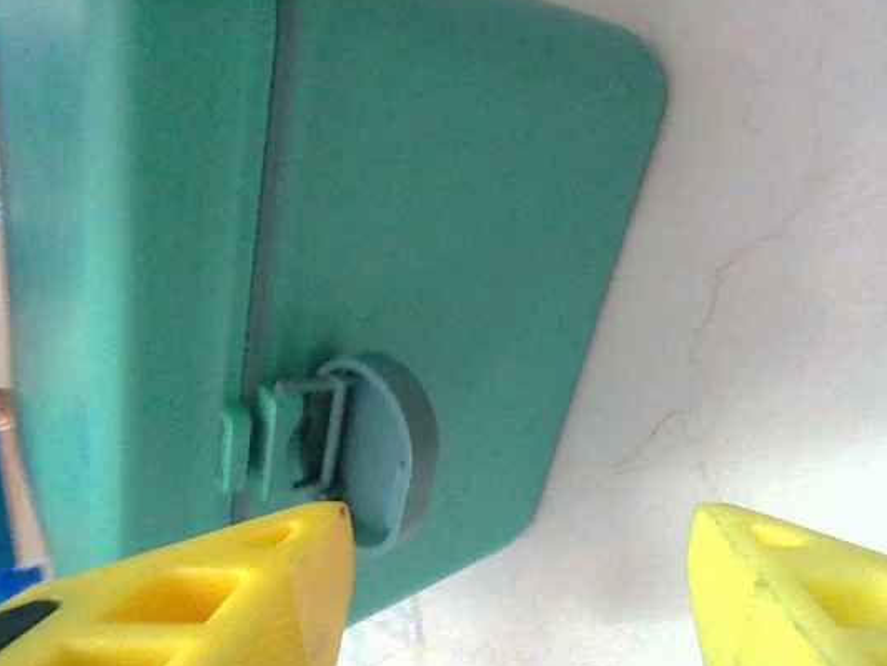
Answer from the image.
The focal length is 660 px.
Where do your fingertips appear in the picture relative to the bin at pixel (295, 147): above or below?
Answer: below
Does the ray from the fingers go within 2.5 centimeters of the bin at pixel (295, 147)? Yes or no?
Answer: no
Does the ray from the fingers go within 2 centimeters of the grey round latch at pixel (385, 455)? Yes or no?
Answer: no
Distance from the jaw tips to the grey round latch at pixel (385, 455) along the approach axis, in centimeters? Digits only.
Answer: 4.9
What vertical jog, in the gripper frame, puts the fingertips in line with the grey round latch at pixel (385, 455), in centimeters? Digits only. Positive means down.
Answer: 2.6
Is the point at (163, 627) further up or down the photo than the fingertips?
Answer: down
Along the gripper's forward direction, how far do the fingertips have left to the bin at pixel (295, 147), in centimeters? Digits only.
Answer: 5.8
